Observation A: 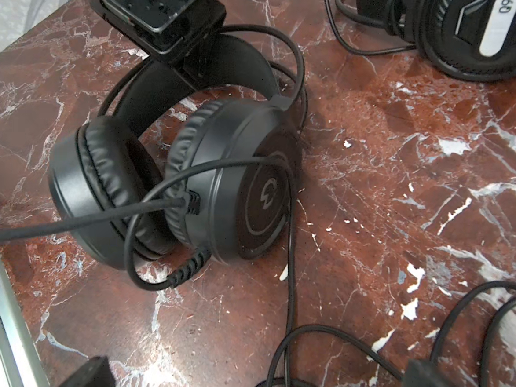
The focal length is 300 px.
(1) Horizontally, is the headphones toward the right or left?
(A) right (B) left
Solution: B
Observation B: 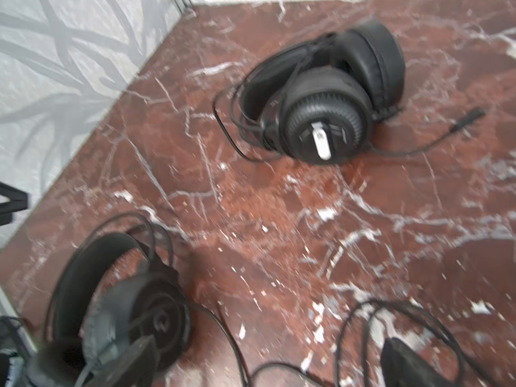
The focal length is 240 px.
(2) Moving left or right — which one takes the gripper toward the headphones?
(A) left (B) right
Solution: A
